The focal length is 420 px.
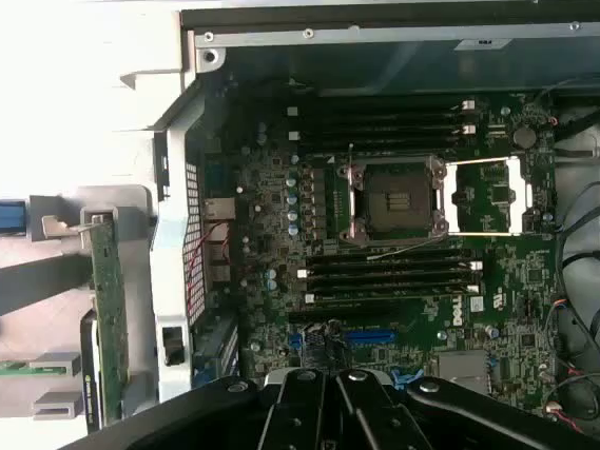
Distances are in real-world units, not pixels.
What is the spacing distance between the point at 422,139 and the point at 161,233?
0.238 m

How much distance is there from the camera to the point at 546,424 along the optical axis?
0.281 ft

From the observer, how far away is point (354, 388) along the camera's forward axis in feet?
0.340

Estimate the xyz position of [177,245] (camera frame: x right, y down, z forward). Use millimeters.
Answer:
(-62, 10, 210)

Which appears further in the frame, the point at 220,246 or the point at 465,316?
the point at 465,316

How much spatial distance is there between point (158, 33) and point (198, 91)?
33 mm

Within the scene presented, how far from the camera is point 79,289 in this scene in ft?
1.227

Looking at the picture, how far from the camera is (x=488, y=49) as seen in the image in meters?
0.252

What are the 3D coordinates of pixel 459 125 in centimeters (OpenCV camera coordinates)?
(13.6, -8.5, 35.1)

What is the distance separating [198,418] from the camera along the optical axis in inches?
3.51

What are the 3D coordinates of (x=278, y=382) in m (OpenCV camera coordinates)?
(-0.005, 0.040, 0.107)

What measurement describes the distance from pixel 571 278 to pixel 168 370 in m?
0.360

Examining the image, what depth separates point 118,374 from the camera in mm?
330

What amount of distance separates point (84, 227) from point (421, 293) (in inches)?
10.73

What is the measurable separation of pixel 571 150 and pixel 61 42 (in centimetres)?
47.2

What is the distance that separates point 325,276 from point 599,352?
24.1 cm

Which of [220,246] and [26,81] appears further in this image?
[26,81]

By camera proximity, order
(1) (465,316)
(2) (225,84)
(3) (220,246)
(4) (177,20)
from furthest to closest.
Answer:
(1) (465,316), (3) (220,246), (2) (225,84), (4) (177,20)

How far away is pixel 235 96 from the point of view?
0.317 metres

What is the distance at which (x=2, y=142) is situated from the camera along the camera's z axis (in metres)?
0.370

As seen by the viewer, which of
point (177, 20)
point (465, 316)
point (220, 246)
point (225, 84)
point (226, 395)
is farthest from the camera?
point (465, 316)

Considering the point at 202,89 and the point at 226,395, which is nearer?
the point at 226,395

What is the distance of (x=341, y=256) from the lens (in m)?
0.359
